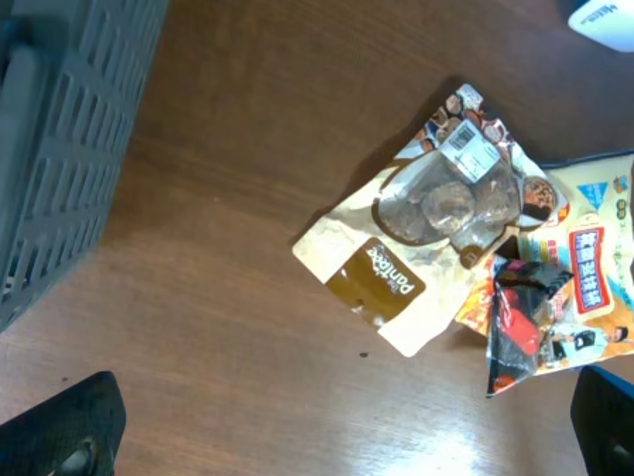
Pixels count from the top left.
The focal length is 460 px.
fingers to the snack packet seen at [396, 250] forward along the approach axis: 11.7 inches.
the snack packet seen at [396, 250] side-to-side offset from the gripper axis: 1.5 inches to the right.
